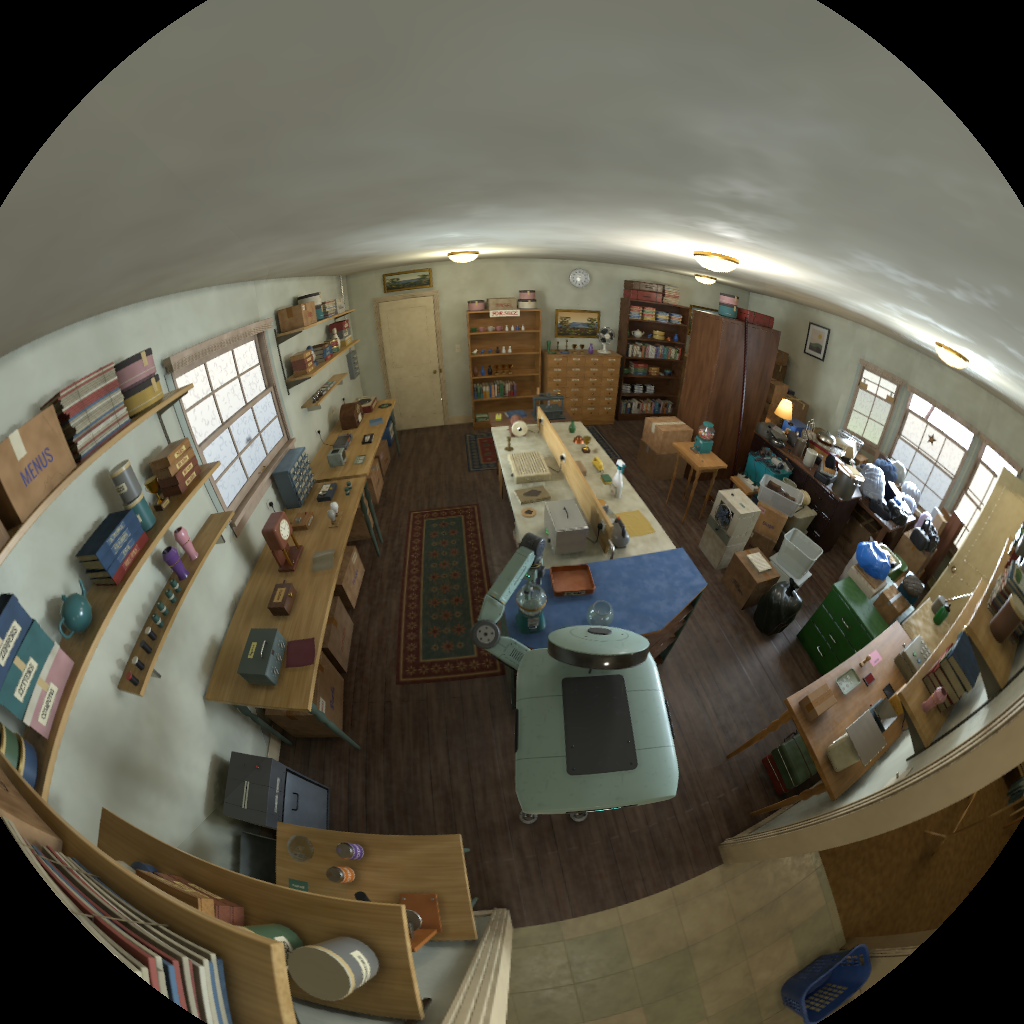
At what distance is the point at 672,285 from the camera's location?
450.0 cm

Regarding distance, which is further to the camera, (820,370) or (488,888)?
(820,370)

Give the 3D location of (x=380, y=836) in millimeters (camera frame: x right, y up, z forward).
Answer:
(-475, -1172, 858)

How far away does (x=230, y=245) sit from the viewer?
714 millimetres

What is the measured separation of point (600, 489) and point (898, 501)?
3.396 m

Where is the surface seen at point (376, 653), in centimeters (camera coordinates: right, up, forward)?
(-96.9, -101.2, 230.9)

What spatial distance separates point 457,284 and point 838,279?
14.611 feet

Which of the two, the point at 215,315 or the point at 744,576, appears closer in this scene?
the point at 215,315

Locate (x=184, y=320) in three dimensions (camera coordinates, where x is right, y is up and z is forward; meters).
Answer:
(-1.730, 1.012, 1.133)

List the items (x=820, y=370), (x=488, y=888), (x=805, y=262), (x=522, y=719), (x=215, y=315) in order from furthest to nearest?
(x=820, y=370), (x=215, y=315), (x=488, y=888), (x=805, y=262), (x=522, y=719)

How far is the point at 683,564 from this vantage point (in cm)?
181.0

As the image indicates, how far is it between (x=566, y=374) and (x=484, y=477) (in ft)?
6.652

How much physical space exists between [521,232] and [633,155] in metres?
1.605

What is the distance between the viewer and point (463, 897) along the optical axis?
0.693m

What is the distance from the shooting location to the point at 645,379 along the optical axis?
214.15 inches

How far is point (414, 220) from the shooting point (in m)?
1.151

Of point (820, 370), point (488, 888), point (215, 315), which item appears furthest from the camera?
point (820, 370)

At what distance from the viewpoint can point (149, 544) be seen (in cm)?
81.5

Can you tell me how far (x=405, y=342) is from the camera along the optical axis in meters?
4.545

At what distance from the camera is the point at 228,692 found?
1.187 metres

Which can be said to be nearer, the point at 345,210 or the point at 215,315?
the point at 345,210

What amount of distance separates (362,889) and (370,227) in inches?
102.50

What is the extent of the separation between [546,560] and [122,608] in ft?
6.856
